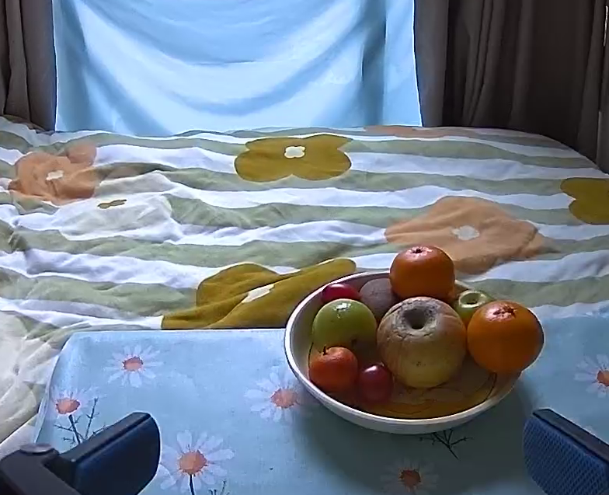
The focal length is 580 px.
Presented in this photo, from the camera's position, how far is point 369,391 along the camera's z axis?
432mm

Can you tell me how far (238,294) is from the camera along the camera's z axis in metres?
0.894

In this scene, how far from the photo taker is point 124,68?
167.0 cm

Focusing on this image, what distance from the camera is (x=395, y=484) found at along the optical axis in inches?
15.05

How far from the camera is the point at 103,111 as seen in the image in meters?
1.727

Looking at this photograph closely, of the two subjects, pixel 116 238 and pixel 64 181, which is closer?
pixel 116 238

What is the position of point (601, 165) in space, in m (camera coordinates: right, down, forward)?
(0.877, -0.257, 1.552)

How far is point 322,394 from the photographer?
1.358ft

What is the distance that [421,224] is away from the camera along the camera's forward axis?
1.068 m

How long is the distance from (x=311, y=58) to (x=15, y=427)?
1.353 metres

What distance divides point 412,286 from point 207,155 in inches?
36.37

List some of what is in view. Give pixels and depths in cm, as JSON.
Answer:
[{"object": "daisy-print blue cloth", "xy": [271, 470], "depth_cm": 39.8}, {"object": "flowered quilt", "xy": [193, 213], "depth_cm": 113.0}, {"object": "green apple", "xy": [342, 322], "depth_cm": 46.5}, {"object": "large yellowish apple", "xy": [421, 339], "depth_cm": 42.4}]

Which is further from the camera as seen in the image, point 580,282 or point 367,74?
point 367,74

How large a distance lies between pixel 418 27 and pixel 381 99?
0.286 meters

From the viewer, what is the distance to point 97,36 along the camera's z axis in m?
1.614

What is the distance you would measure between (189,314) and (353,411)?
20.03 inches

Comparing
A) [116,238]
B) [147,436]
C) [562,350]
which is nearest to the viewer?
[147,436]

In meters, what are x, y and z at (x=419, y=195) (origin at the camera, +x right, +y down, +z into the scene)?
(0.234, -0.108, 1.172)
